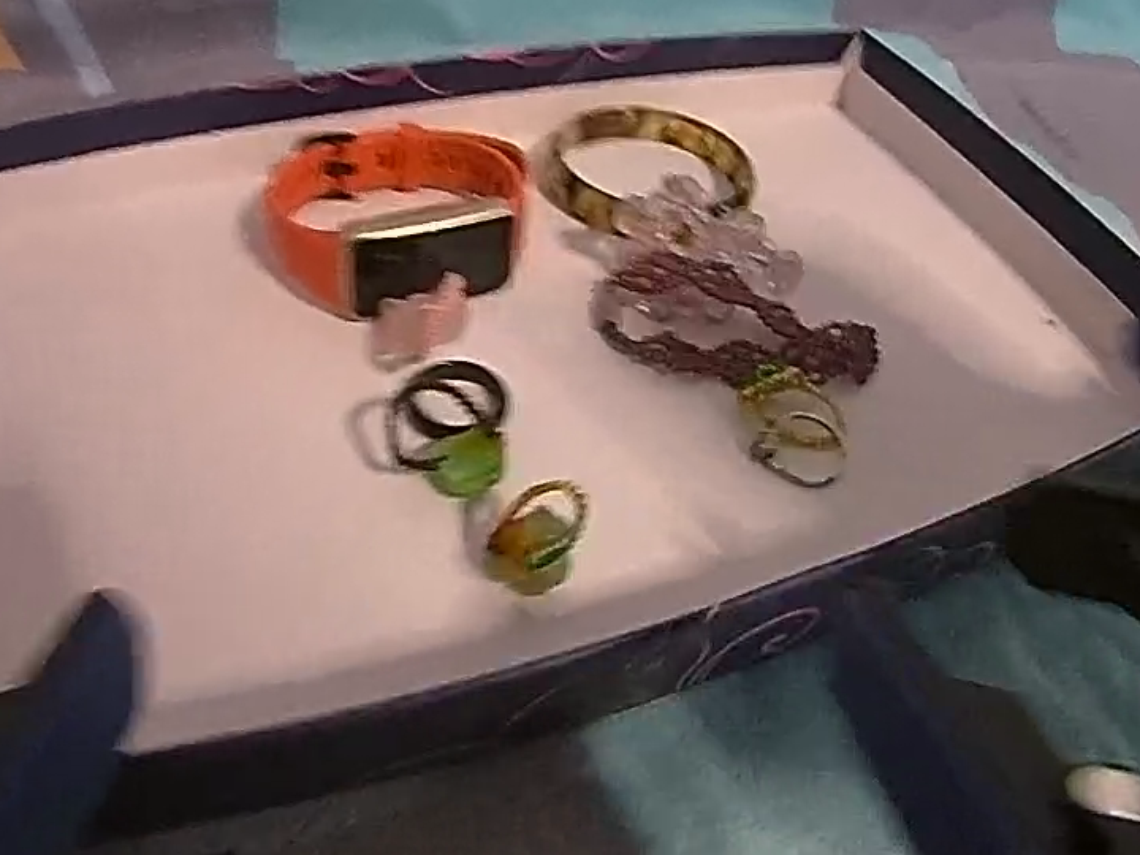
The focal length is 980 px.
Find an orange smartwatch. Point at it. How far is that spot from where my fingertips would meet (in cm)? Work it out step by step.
Where the fingertips would meet: at (481, 589), depth: about 13.1 cm
Orange smartwatch: at (380, 260), depth: about 21.9 cm
Ahead = object depth - fingertip depth = 21.9 - 13.1 = 8.8 cm
Right of the fingertips: about -2.3 cm
Down from the fingertips: about -5.2 cm
Distance = sqrt(ahead^2 + right^2 + down^2) = sqrt(8.8^2 + (-2.3)^2 + (-5.2)^2) = 10.5 cm
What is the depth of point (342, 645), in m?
0.17
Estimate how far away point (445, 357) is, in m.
0.22
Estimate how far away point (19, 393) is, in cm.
20.5
